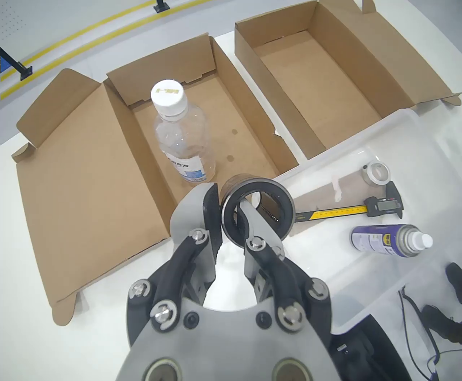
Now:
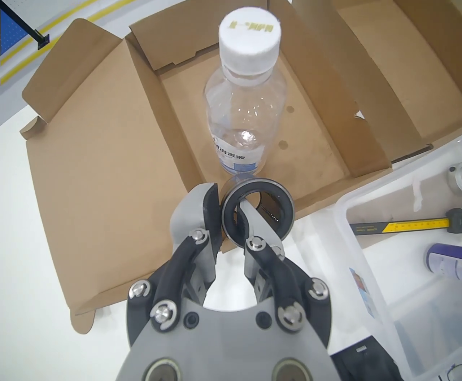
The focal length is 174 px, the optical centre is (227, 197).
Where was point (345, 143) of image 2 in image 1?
[274, 153]
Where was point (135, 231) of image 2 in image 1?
[110, 229]
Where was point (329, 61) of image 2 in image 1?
[253, 96]
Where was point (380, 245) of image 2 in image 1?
[310, 230]
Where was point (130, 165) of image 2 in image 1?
[106, 178]
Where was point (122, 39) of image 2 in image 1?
[101, 83]
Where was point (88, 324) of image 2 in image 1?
[68, 317]
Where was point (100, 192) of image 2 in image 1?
[82, 201]
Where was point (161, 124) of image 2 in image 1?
[131, 146]
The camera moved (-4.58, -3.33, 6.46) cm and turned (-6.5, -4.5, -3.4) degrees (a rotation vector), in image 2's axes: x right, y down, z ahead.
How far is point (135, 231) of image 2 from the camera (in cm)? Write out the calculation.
Match in image 1: (110, 229)
Lens distortion: small
Corrected for the turn = (110, 229) rotated by (6.5, 4.5, 3.4) degrees = (129, 202)
Shift in y = 202 - 231 = -29 px
Pixels from centre = 202 - 197 = 5 px
Depth = (focal length * move down - pixels from centre * move ahead) / shift = (174 * (-3.33) - 5 * 6.46) / (-29) = (-579.42 - 32.3) / (-29) = -611.72 / (-29) = 21.1 cm
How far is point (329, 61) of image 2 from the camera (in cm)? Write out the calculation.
Match in image 1: (253, 96)
Lens distortion: too large to triangulate
Depth by eye ~ 19.6 cm
